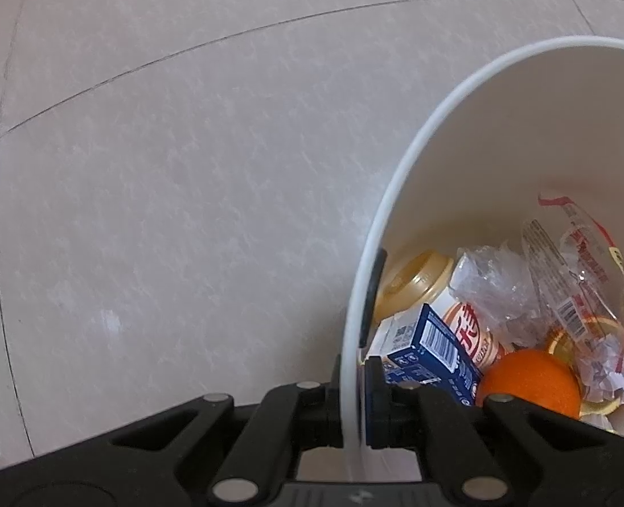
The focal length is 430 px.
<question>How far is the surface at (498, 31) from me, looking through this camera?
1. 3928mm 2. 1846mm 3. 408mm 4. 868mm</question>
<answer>3</answer>
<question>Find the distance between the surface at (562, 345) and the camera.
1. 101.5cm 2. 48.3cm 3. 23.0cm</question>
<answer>3</answer>
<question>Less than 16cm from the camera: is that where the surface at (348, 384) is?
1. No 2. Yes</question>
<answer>2</answer>
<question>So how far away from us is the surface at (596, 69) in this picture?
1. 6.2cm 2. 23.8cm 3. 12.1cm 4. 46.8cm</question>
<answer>3</answer>
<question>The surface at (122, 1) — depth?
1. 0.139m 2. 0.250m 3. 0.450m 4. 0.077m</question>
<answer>3</answer>
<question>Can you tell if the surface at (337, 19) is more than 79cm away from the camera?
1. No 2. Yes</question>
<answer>1</answer>
